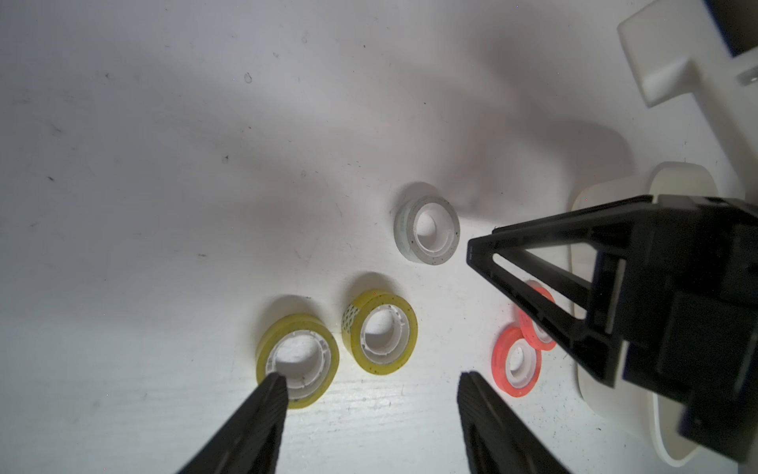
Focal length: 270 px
Prompt: Could you tell me how far to the left or right the tape at (380, 349) is from the fingers? Give it in centimeters.
Response: right: 0.3

Prompt: With 3.9 cm more along my pointing direction, would I still be short of the tape at (380, 349)?
Response: Yep.

